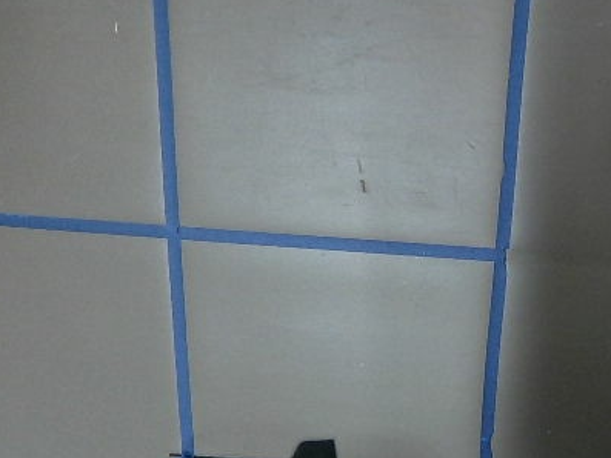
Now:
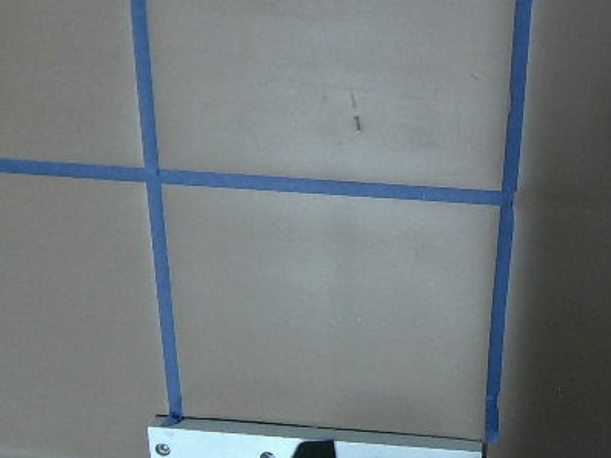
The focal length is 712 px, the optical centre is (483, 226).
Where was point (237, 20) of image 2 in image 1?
[255, 93]
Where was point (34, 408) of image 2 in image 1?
[55, 447]
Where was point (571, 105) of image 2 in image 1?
[559, 171]
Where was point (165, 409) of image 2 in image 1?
[178, 449]
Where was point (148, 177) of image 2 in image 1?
[169, 233]
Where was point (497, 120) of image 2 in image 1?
[492, 184]
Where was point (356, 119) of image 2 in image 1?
[361, 182]
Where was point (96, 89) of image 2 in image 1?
[123, 154]
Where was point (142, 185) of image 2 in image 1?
[163, 240]
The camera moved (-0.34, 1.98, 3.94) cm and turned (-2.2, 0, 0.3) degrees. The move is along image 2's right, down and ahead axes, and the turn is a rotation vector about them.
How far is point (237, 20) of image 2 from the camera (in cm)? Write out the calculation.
In image 1: (255, 93)
Lens distortion: small
With the camera's turn undone = (255, 93) rotated by (2.2, 0, -0.3) degrees = (252, 66)
Shift in y = 66 - 20 = 46 px
Pixels from centre = 66 - 226 = -160 px
Depth = (focal length * move down - pixels from centre * move ahead) / shift = (712 * 1.98 - (-160) * 3.94) / 46 = (1409.76 - (-630.4)) / 46 = 2040.16 / 46 = 44.4 cm
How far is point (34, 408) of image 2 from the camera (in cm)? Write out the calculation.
In image 1: (55, 447)
Lens distortion: small
With the camera's turn undone = (55, 447) rotated by (2.2, 0, -0.3) degrees = (61, 420)
Shift in x = 61 - 34 = 27 px
Pixels from centre = 61 - 483 = -422 px
Depth = (focal length * move right - pixels from centre * move ahead) / shift = (712 * (-0.34) - (-422) * 3.94) / 27 = (-242.08 - (-1662.68)) / 27 = 1420.6 / 27 = 52.6 cm
